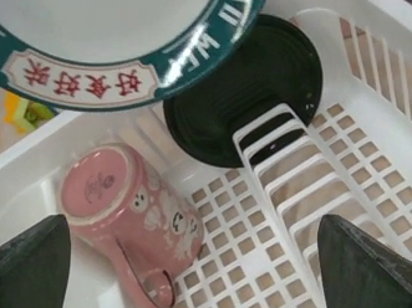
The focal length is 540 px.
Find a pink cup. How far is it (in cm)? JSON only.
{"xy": [128, 210], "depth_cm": 42.3}
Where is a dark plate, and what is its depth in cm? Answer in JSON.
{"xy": [247, 92], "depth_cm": 50.0}
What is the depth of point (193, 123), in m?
0.490
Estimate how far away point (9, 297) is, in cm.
10.1
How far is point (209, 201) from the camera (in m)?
0.531
